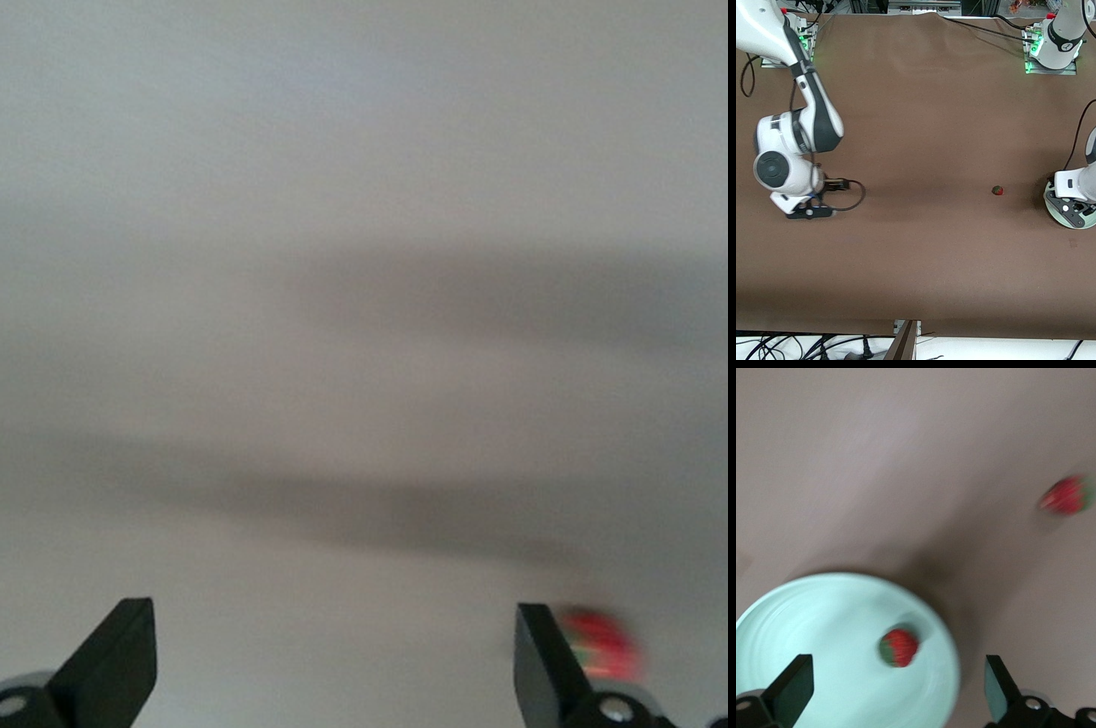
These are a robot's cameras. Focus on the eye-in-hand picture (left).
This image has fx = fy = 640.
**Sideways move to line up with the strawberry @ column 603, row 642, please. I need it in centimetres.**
right 10.1 centimetres

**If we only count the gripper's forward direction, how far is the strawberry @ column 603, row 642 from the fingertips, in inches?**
about 3.4 inches

